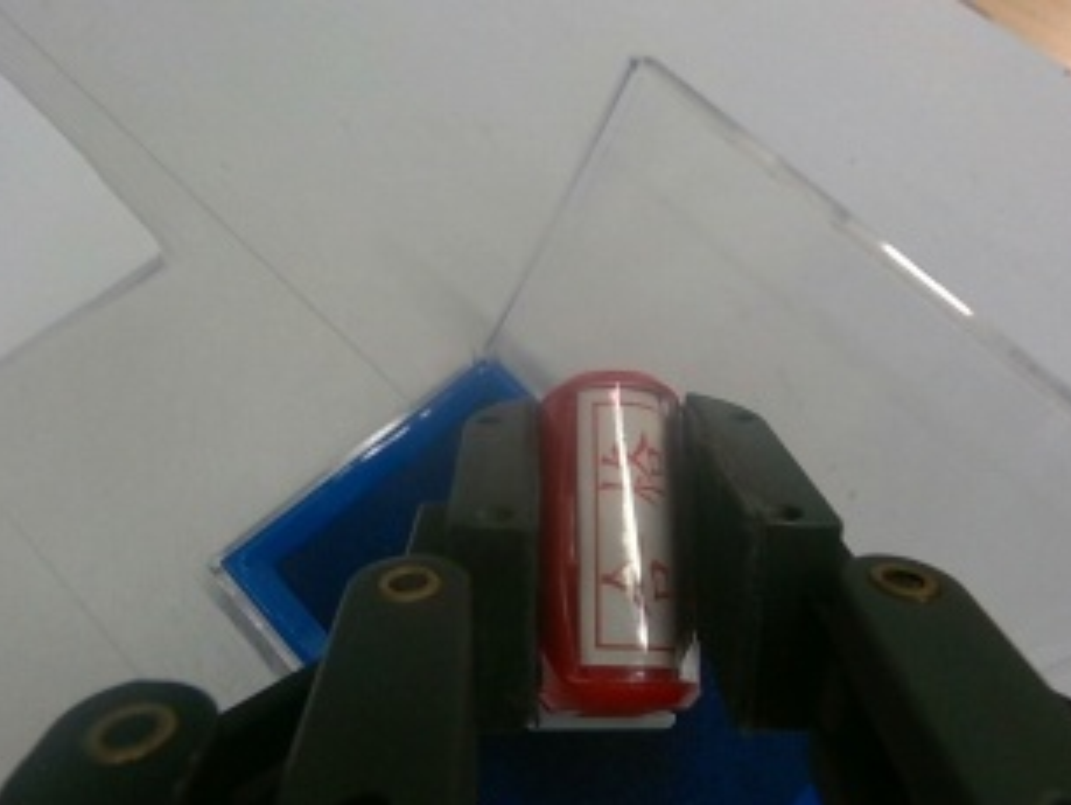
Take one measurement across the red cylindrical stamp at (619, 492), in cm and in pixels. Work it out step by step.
True size ≈ 4.0 cm
Edges: (619, 372), (619, 715)
Size in pixels = 715 − 372 = 343 px
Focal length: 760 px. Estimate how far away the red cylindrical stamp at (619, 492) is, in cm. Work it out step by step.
Depth = focal length × true size / size in pixels = 760 × 4.0 / 343 = 8.9 cm
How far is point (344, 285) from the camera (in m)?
0.223
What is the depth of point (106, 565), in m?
0.181
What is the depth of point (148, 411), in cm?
19.8
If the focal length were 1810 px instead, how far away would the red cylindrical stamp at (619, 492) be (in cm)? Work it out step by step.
Depth = focal length × true size / size in pixels = 1810 × 4.0 / 343 = 21.1 cm
